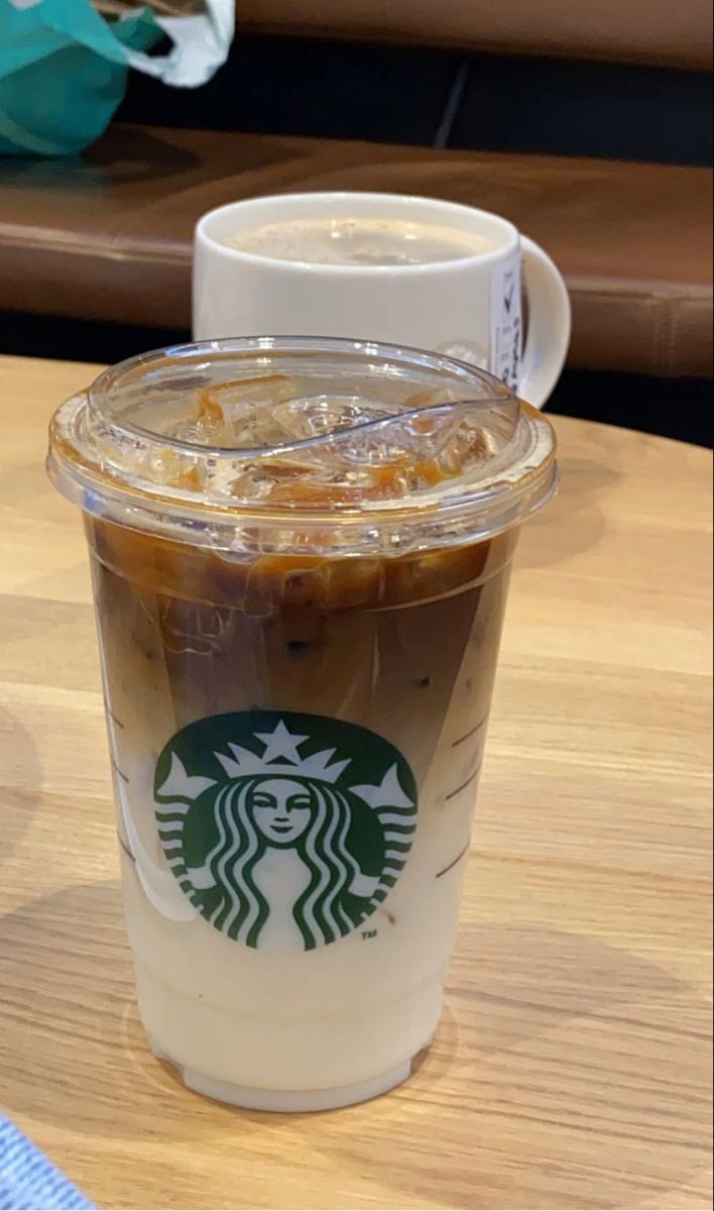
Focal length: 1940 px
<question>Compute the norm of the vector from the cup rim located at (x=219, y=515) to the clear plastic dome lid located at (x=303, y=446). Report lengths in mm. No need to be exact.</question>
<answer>31 mm</answer>
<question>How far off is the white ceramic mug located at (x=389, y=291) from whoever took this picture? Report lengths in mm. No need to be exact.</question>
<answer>575 mm</answer>
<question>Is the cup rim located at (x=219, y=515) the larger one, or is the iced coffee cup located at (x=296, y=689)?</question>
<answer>the iced coffee cup</answer>
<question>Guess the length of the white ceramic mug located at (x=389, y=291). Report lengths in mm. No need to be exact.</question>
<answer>116 mm</answer>
